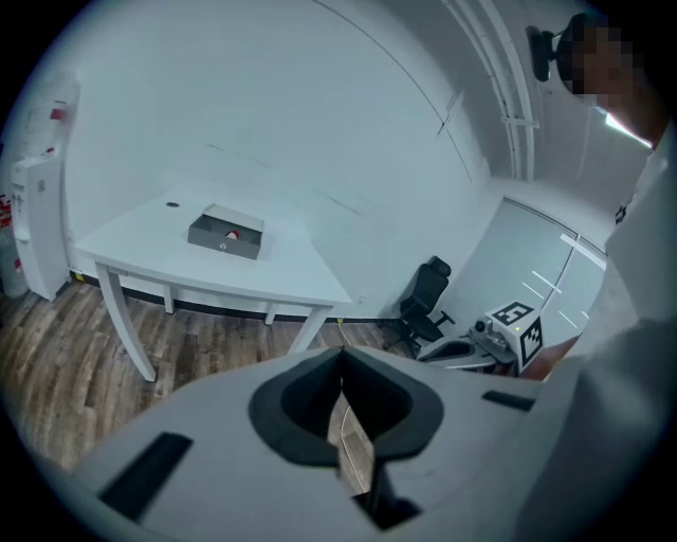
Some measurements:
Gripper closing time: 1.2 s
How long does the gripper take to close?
1.2 seconds
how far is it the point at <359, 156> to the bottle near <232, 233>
86.7 cm
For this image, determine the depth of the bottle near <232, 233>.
47.7 cm
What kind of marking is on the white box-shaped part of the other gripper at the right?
Black-and-white square marker patterns
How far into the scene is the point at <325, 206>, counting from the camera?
97.8 cm
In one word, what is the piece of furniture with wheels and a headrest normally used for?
Sitting
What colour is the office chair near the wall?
The office chair is black.
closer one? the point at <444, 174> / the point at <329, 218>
the point at <329, 218>
